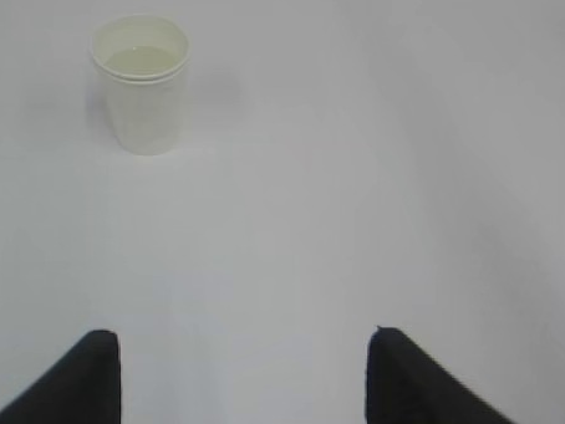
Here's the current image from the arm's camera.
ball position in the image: no ball in this image
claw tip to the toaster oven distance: not in the image
